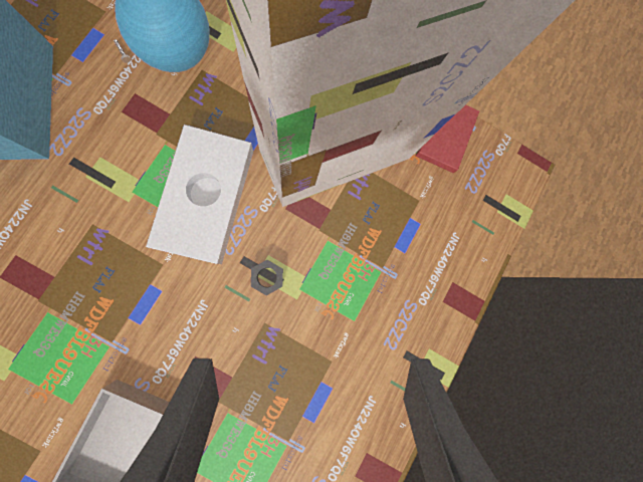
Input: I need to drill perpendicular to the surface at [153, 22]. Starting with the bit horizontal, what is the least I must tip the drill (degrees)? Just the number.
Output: 53
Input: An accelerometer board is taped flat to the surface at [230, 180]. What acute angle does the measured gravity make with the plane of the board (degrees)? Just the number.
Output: 90
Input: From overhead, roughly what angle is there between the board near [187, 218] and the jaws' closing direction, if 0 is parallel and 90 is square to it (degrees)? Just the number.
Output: 77
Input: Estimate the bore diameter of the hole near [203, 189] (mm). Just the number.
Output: 28
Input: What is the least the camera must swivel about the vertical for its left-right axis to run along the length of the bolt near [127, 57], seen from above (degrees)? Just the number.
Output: 59
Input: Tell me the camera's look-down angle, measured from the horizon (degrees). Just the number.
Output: 82
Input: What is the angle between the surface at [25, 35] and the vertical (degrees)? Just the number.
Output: 0
